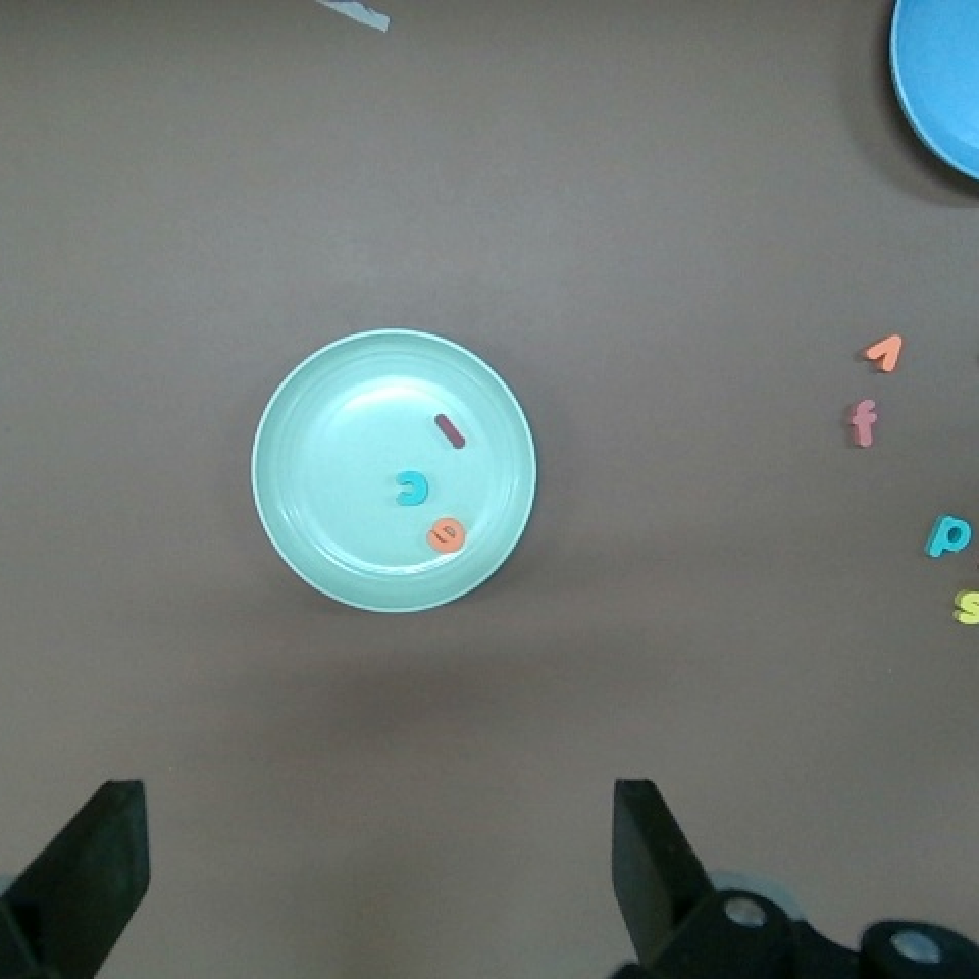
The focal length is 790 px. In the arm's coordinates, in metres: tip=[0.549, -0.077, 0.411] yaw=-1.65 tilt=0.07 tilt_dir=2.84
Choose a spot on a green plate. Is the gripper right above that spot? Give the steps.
Green plate: at (392, 437)
Spot straight below the gripper: (427, 497)
Gap right in the picture ≈ -0.024 m
Gap up in the picture ≈ 0.043 m
Picture right, in the arm's axes = (cos(yaw), sin(yaw)) = (cos(-1.65), sin(-1.65)) = (-0.079, -0.997)
Picture up, in the arm's axes = (-sin(yaw), cos(yaw)) = (0.997, -0.079)
Move = gap right × picture right + gap up × picture up = -0.024 × (-0.079, -0.997) + 0.043 × (0.997, -0.079) = (0.045, 0.021) m
New position = tip + move = (0.549, -0.077) + (0.045, 0.021) = (0.594, -0.056) m
Distance to move = √(0.045² + 0.021²) = 0.050 m
Lined up (within 0.02 m)? 0.050 ≥ 0.02, so no
